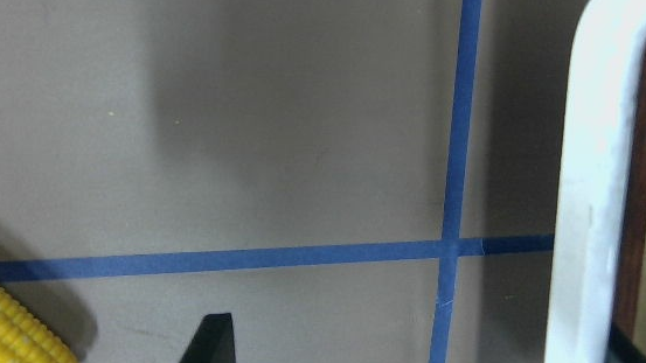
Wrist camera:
Camera view: the silver handle located at (595, 196) left or right of the gripper? Reply in plain English.
Answer:
For the silver handle located at (595, 196), it's right.
Q: Based on the wrist camera image, which vertical direction must the end effector shift to point directly at the silver handle located at (595, 196)? Reply in plain English.
Answer:
Up, in the image.
